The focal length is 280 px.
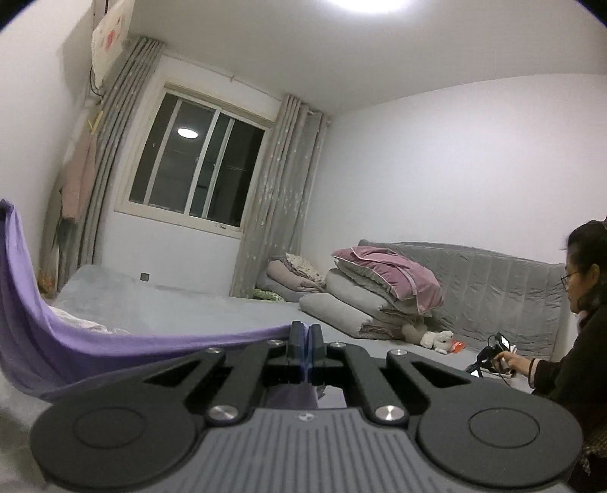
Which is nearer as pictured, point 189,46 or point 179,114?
point 189,46

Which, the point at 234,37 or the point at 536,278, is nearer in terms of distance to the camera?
the point at 536,278

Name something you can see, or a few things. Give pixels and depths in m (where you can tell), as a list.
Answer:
- grey bed [170, 307]: 1.170 m
- white garment [87, 324]: 0.593 m
- purple garment [76, 341]
- grey headboard [493, 284]: 1.537 m
- person [580, 341]

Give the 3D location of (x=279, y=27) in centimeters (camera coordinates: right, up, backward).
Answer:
(-22.3, 204.0, -180.8)

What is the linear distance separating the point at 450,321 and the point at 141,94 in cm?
327.0

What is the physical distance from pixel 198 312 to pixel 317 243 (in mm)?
2073

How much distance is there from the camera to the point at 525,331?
125.6 centimetres

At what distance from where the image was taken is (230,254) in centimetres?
298.7

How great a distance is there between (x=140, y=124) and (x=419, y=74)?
2757 millimetres

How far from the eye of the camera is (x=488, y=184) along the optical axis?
172.5 cm

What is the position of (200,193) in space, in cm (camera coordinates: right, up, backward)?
(-113.5, 75.7, -287.3)

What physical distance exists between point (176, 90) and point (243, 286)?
7.569 feet

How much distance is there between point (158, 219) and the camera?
2.52 meters

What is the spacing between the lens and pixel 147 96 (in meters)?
2.18

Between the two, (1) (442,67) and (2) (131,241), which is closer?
(1) (442,67)

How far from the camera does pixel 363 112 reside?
2943 mm

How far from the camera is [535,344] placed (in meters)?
1.18

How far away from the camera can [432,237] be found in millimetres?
2074
